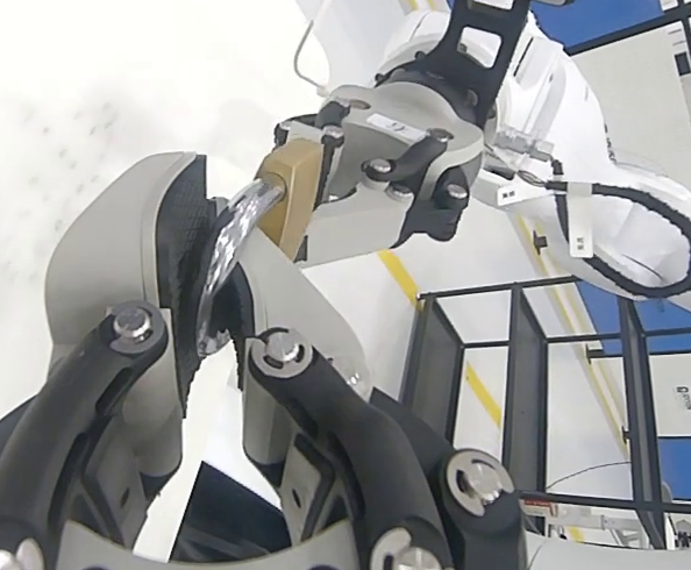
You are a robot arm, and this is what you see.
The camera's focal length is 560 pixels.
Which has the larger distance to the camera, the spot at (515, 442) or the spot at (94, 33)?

the spot at (515, 442)

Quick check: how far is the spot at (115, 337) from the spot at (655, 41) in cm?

370.4 centimetres

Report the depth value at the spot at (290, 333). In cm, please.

9.7 centimetres

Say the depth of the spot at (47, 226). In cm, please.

30.2 centimetres

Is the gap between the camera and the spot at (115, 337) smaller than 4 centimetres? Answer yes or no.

no

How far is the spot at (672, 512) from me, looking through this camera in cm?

175.2 centimetres

